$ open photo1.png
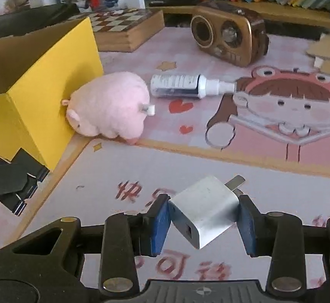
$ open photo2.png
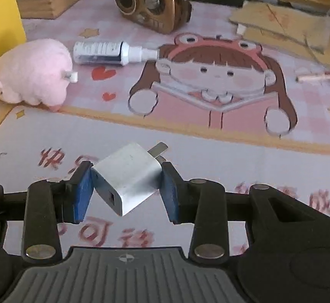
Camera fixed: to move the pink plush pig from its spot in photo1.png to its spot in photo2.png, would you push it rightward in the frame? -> no
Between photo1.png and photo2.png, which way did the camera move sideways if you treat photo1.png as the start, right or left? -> right
